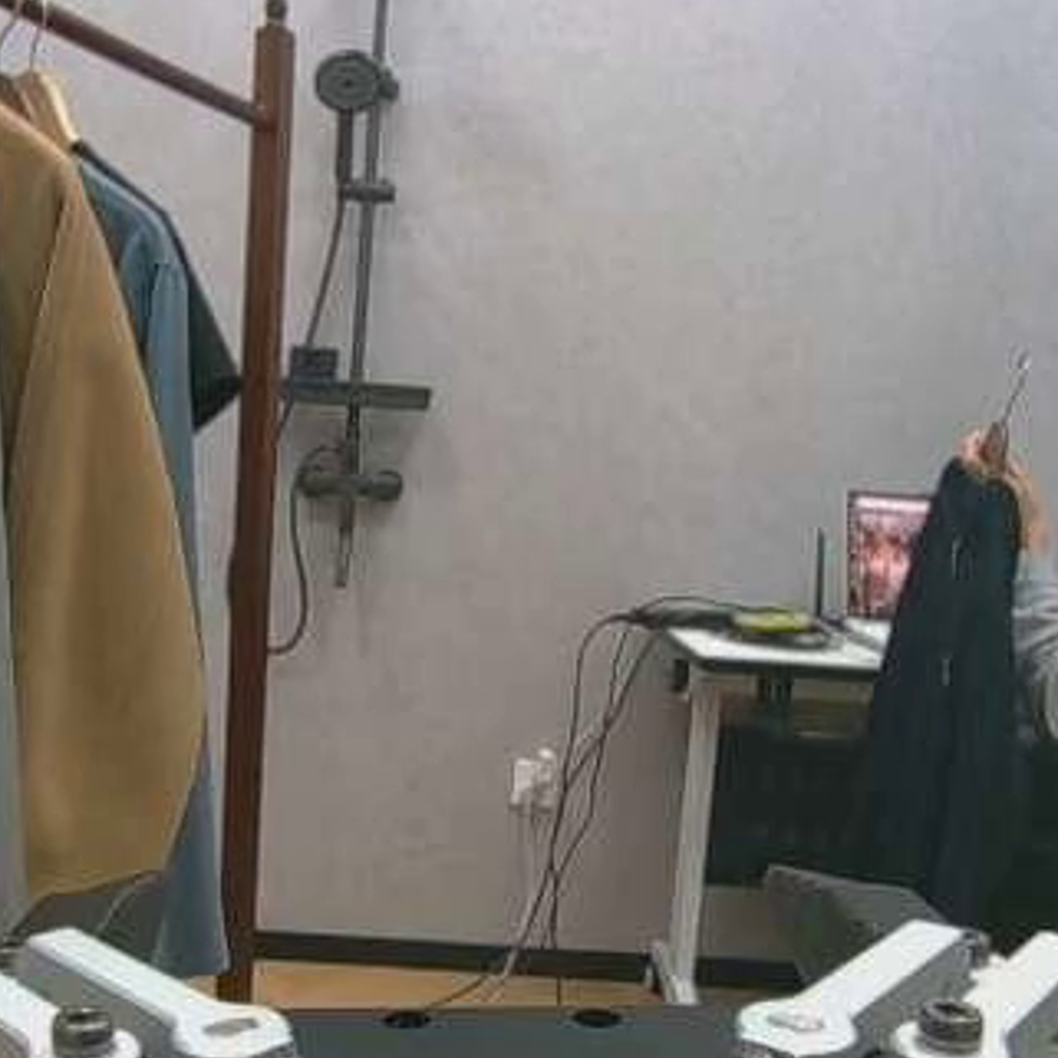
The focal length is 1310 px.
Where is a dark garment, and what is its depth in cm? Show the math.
Location: (950, 683)
Edges: (878, 677), (1022, 693)
Size in the image = √((1022 − 878)² + (693 − 677)²) = 145 px
True size ≈ 18.7 cm
Depth = focal length × true size ÷ size in the image = 1310 × 18.7 ÷ 145 = 168.9 cm
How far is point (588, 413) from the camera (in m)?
2.426
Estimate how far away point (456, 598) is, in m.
2.470
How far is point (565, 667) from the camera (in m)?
2.485
